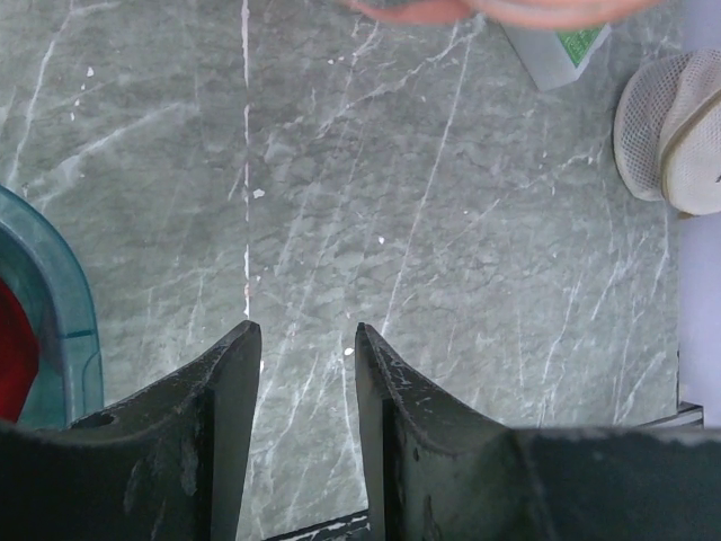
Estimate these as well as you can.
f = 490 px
Need the camera-distance difference: the point at (709, 157) minus the point at (409, 121). Round it. Don't use digits.
Nine centimetres.
distance from camera to the point at (179, 70)? Round it. Don't use digits.
Thirty-one centimetres.
How much farther than the point at (135, 259) is the point at (416, 284) from the camera? Round it. Don't use digits.
Twelve centimetres.
Answer this for the image: the point at (372, 280) closer to the camera than the point at (537, 406)?
Yes.
